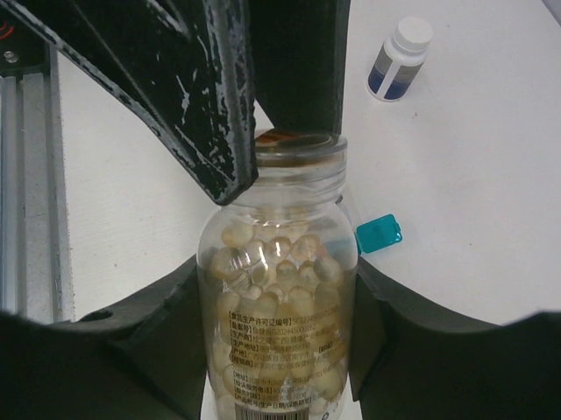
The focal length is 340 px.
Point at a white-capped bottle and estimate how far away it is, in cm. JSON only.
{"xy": [399, 59], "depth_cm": 36.8}
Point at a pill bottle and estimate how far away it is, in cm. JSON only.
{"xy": [277, 289], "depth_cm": 9.0}
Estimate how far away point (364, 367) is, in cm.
10.1
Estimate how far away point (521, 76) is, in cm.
46.5
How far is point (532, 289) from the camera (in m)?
0.353
